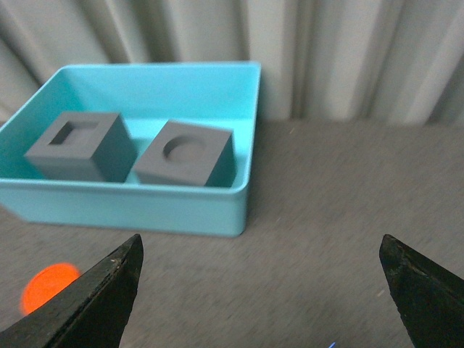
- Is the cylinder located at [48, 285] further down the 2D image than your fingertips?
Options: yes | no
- yes
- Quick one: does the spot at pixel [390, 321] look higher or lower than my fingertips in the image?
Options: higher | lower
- lower
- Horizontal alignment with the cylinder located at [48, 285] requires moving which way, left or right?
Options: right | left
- left
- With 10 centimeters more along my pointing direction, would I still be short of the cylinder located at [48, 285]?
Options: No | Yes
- No
